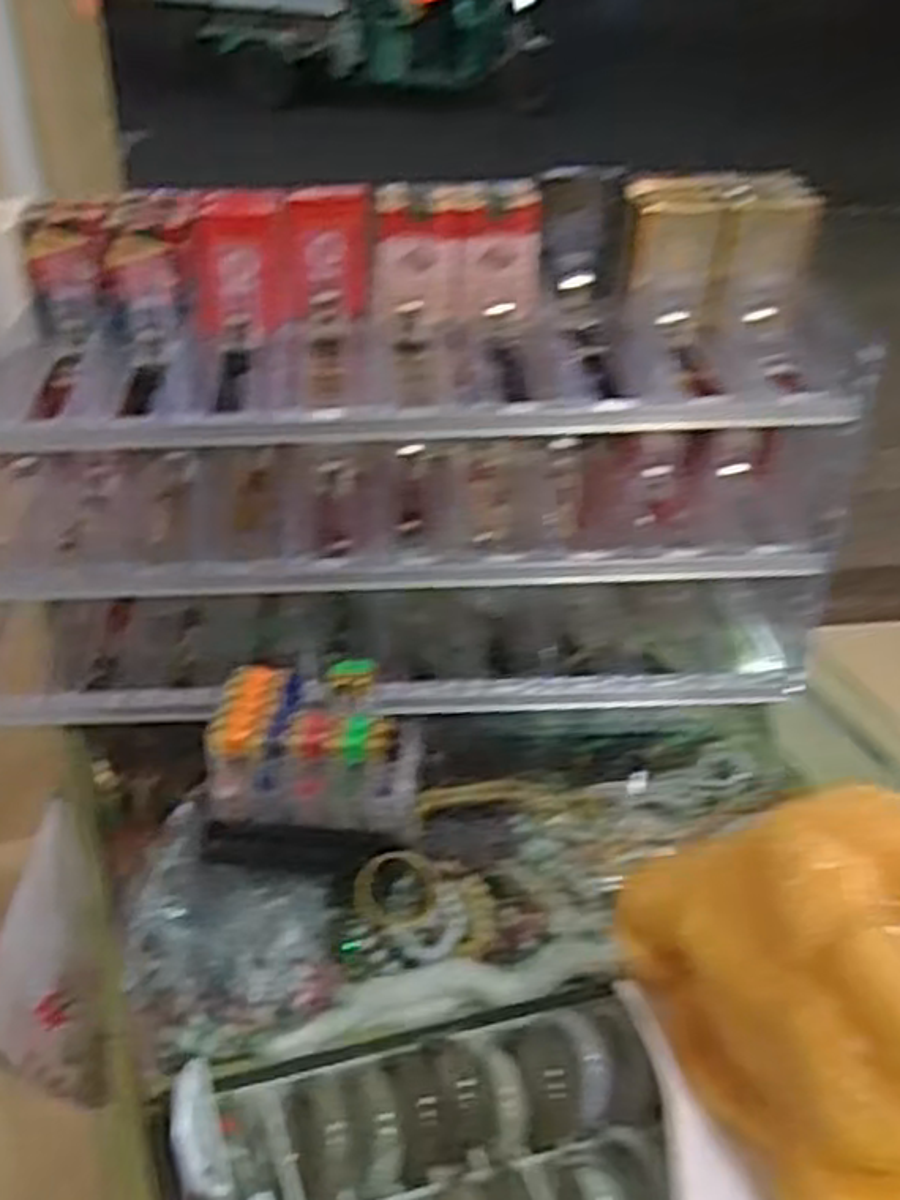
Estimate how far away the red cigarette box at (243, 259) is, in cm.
80.3
